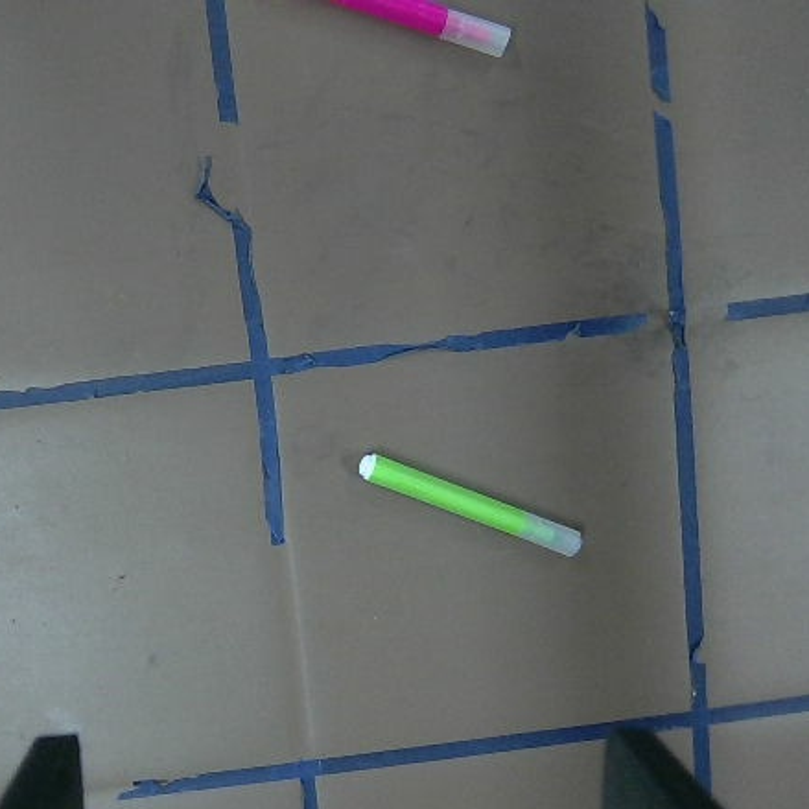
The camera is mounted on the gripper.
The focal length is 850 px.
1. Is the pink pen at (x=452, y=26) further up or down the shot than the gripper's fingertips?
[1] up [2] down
1
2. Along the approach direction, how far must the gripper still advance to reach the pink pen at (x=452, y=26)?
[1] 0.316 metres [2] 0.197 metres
1
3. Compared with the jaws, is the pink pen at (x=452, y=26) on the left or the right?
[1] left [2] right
2
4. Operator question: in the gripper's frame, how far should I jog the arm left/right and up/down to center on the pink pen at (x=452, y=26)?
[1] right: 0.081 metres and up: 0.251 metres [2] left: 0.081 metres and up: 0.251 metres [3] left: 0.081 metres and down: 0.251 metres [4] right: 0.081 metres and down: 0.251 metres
1
